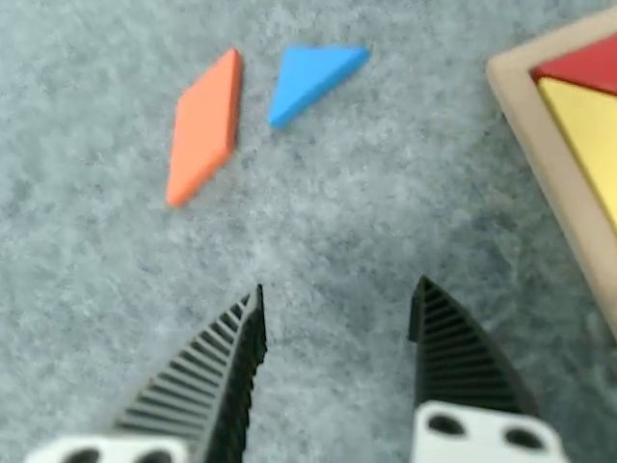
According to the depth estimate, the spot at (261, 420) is 6.6 in from the camera.
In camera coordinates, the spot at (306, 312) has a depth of 6.7 in.
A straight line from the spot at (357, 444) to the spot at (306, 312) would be 2.0 in long.
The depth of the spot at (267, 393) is 6.7 in.
